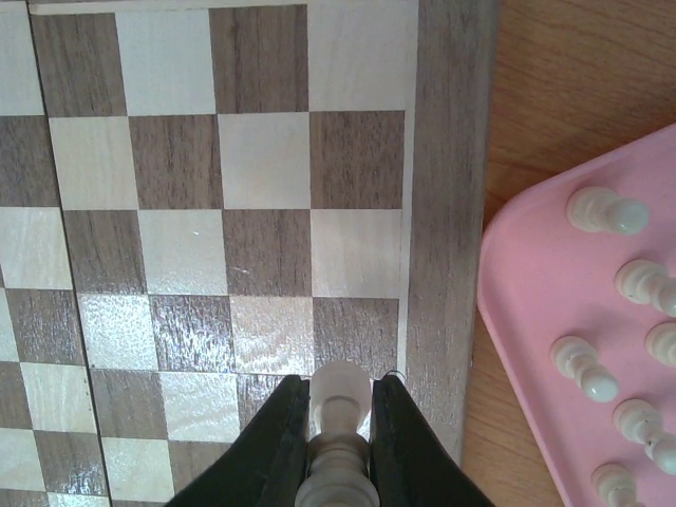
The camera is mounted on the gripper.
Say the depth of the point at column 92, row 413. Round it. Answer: 16 centimetres.
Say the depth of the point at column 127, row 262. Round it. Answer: 15 centimetres.
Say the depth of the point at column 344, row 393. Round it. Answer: 9 centimetres.
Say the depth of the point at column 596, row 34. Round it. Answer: 14 centimetres.
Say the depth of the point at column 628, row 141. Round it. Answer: 15 centimetres.
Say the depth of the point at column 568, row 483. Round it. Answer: 17 centimetres.
